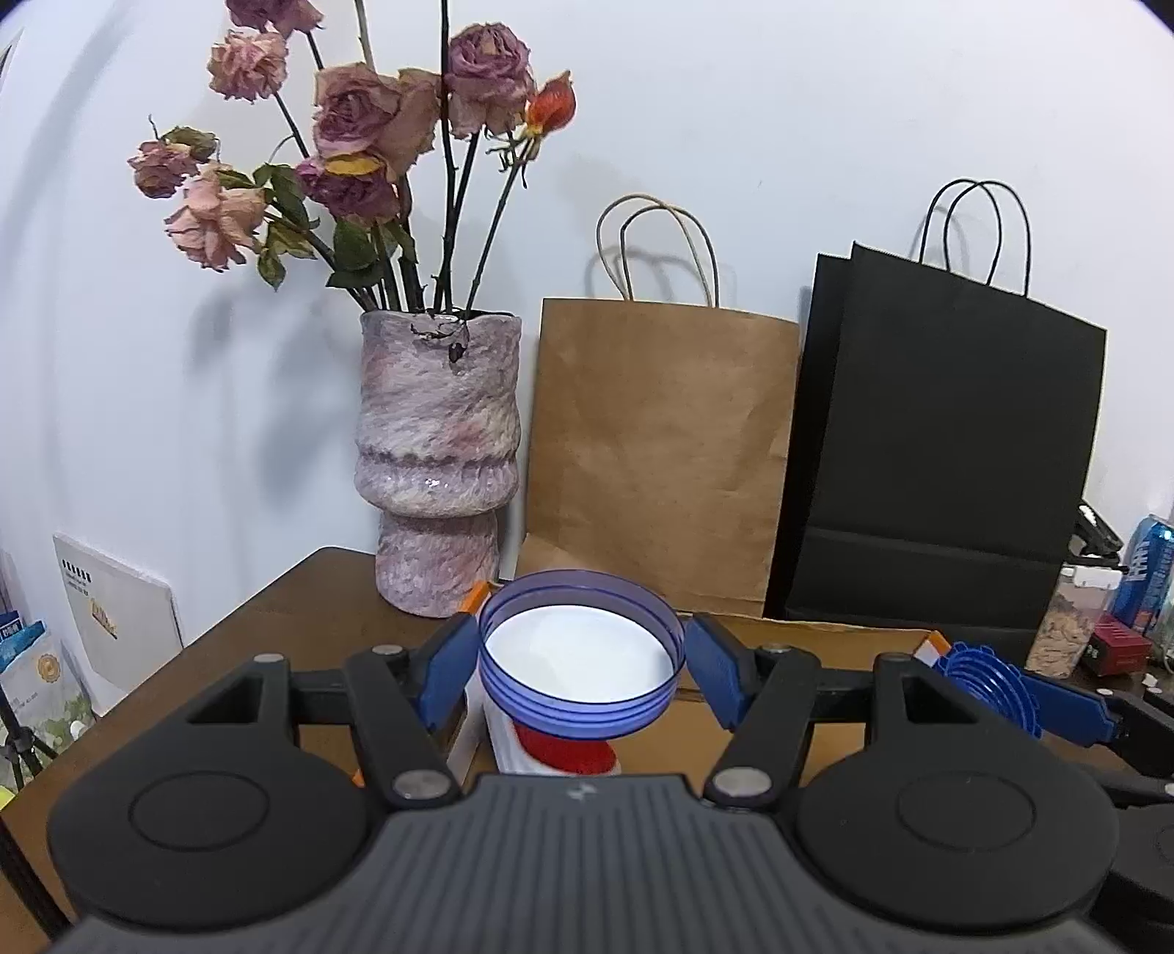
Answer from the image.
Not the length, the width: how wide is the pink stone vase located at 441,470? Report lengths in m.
0.123 m
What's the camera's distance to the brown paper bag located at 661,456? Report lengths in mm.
400 mm
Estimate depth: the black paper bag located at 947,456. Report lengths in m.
0.325 m
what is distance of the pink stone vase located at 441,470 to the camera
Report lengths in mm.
376 mm
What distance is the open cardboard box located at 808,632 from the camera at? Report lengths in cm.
33.8 cm
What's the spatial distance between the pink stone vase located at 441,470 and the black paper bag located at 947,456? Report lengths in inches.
14.2 in
